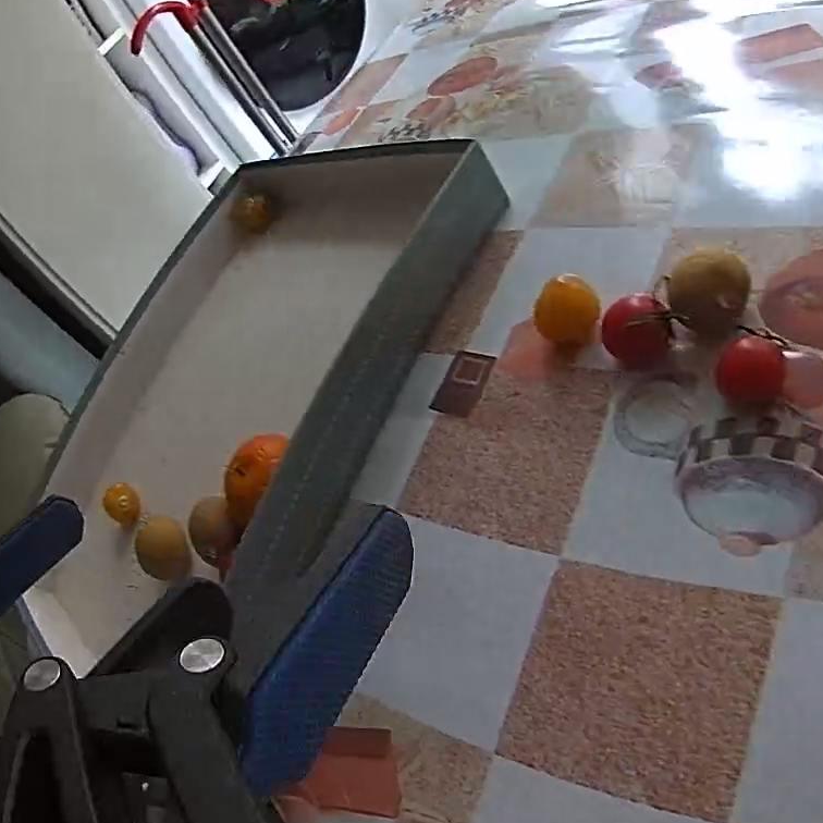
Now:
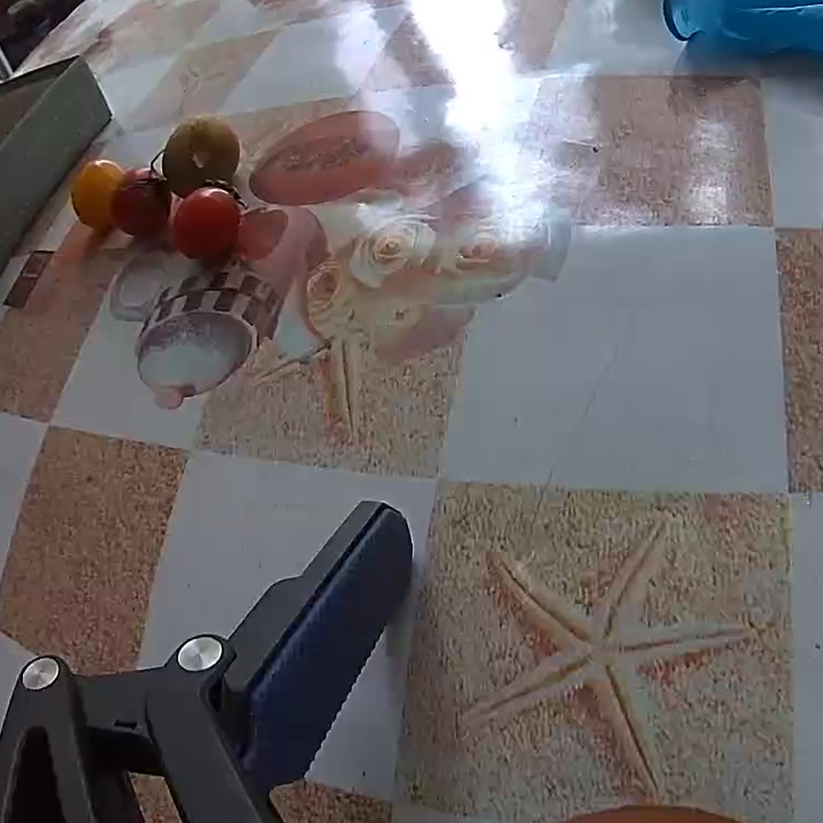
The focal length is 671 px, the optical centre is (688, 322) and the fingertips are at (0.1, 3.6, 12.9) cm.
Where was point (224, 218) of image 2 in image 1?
[772, 366]
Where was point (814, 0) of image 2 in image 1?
out of view
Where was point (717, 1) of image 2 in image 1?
out of view
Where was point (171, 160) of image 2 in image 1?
[680, 294]
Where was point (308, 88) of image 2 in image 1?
[785, 210]
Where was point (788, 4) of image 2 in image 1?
out of view
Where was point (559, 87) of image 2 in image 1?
out of view
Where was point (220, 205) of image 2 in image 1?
[767, 353]
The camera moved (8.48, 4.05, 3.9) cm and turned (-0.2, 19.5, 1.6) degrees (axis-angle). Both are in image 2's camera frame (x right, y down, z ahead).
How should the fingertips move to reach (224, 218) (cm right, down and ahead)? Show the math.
Match in image 1: (772, 366)
Lens distortion: too large to triangulate
Depth by eye ~ 14.5 cm
Right of the camera ~ -12.3 cm
Down from the camera ~ -2.7 cm
From the fingertips = (right, down, depth) - fingertips = (-12.3, -2.7, 14.5) - (0.1, 3.6, 12.9) = (-12.4, -6.3, 1.6) cm
Would closing now pinch that exact spot? no
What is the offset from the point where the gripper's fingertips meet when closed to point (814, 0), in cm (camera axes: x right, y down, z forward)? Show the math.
Match in image 1: out of view, so can't triangulate
Depth by eye ~ 19.5 cm
Right of the camera ~ 4.1 cm
Down from the camera ~ -10.3 cm
From the fingertips = (right, down, depth) - fingertips = (4.1, -10.3, 19.5) - (0.1, 3.6, 12.9) = (4.0, -13.9, 6.6) cm
Would closing now pinch that exact spot? no
